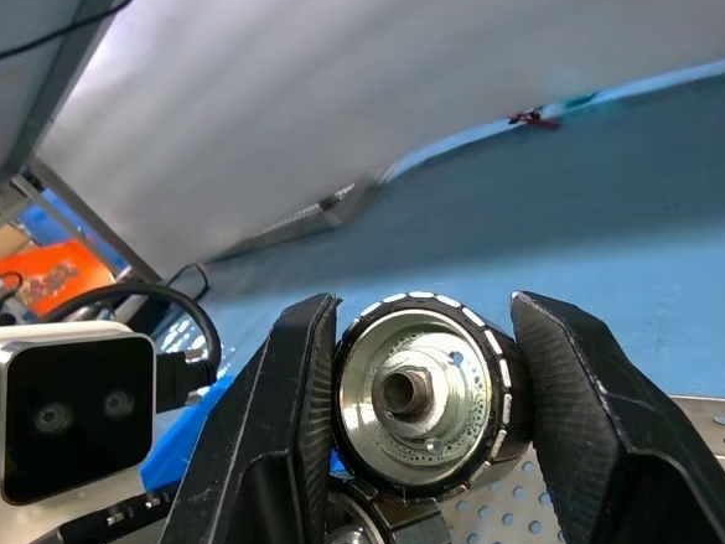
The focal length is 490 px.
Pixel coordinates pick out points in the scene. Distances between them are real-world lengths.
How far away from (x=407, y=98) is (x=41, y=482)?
0.638 metres

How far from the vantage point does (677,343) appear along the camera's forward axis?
0.249 meters

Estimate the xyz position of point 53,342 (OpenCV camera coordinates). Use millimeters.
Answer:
(-80, 18, 126)

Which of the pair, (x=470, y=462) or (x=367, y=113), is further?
(x=367, y=113)

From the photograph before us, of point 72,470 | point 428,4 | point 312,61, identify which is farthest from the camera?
point 312,61

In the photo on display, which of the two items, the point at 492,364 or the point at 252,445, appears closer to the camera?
the point at 252,445

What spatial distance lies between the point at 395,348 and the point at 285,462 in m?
0.039

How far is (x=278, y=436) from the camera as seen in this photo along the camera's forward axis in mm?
63

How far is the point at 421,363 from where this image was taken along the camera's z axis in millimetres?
90

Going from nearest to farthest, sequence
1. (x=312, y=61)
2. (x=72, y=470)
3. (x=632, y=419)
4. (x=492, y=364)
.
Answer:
1. (x=632, y=419)
2. (x=492, y=364)
3. (x=72, y=470)
4. (x=312, y=61)

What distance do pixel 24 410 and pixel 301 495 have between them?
95 mm

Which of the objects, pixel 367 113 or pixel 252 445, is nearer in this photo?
pixel 252 445

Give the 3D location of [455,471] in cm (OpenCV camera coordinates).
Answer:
(1.6, 3.4, 8.4)

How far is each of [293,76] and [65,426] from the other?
26.55 inches

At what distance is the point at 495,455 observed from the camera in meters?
0.081

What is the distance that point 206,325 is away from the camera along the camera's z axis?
19.7 centimetres

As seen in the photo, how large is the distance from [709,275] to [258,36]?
0.638m

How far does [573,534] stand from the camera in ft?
0.235

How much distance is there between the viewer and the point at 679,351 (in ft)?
0.806

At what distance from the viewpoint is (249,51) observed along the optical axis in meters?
0.710

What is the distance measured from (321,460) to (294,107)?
2.440 ft

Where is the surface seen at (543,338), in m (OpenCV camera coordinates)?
(0.032, 0.012, 0.085)

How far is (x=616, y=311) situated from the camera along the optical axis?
29.0 cm
